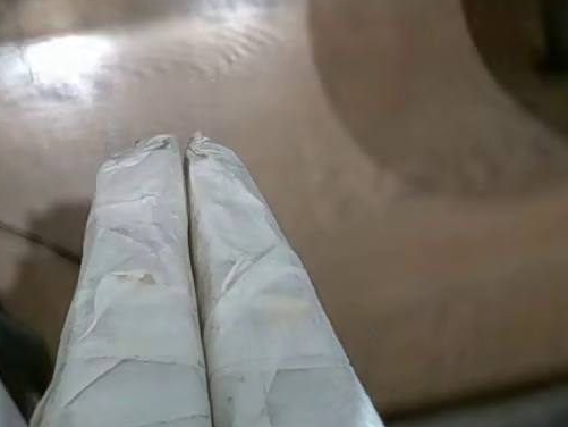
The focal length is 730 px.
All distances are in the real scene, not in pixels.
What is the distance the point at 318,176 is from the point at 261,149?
3.28 inches

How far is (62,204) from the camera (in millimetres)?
861

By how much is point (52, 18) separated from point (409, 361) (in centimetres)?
64.8

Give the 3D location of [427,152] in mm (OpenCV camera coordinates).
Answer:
(177, -79, 1003)

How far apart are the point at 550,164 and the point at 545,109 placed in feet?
0.238

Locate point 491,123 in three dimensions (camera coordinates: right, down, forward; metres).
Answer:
(0.259, -0.118, 1.025)

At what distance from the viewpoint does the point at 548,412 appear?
2.947 ft

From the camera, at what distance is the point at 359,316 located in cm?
101.0

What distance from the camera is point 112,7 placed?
33.19 inches

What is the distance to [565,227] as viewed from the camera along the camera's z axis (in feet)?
3.558

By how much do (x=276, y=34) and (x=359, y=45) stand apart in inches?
4.29

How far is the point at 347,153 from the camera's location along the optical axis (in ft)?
3.174

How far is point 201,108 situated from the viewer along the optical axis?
897 millimetres

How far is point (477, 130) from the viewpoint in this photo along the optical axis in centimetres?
102.0

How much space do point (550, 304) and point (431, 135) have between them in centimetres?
29.8

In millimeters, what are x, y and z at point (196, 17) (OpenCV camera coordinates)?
(-107, -237, 877)

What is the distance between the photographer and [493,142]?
1.030 m

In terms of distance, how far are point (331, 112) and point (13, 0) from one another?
416 millimetres
